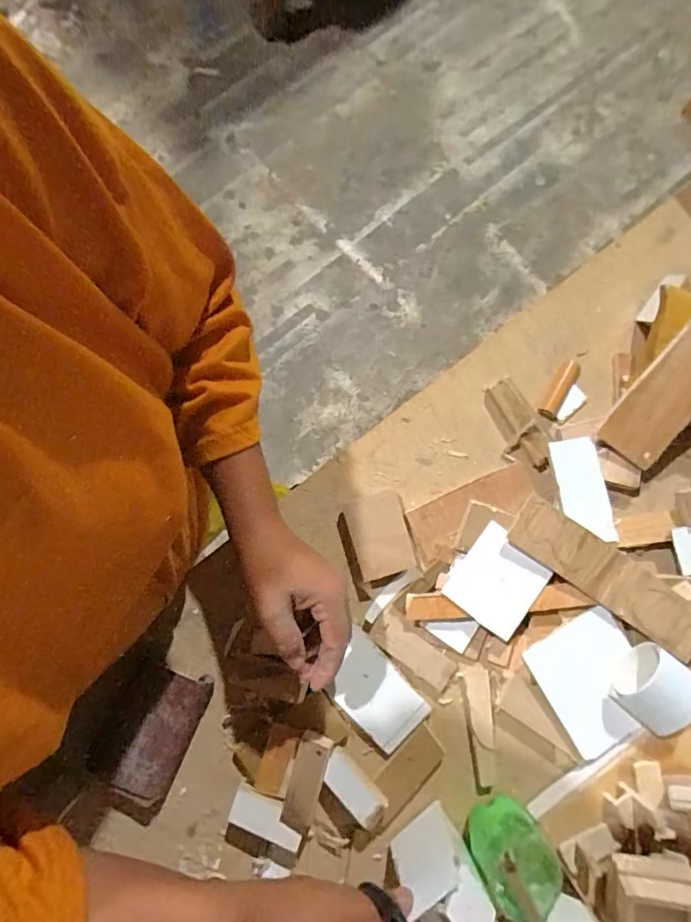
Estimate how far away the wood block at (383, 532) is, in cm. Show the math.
Endpoints: (367, 494), (393, 576)
Actual size ≈ 8.1 cm
Size in pixels = sqrt((393 - 367)^2 + (576 - 494)^2) = 86 px
Focal length ≈ 480 px
Distance = focal length * actual size / size in pixels = 480 * 8.1 / 86 = 45.2 cm
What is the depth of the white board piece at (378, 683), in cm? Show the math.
Endpoints: (351, 630), (429, 715)
Actual size ≈ 10.4 cm
Size in pixels = sqrt((429 - 351)^2 + (715 - 630)^2) = 115 px
Distance = focal length * actual size / size in pixels = 480 * 10.4 / 115 = 43.4 cm
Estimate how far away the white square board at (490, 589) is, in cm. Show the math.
Endpoints: (455, 561), (523, 619)
Actual size ≈ 8.2 cm
Size in pixels = sqrt((523 - 455)^2 + (619 - 561)^2) = 89 px
Distance = focal length * actual size / size in pixels = 480 * 8.2 / 89 = 44.2 cm
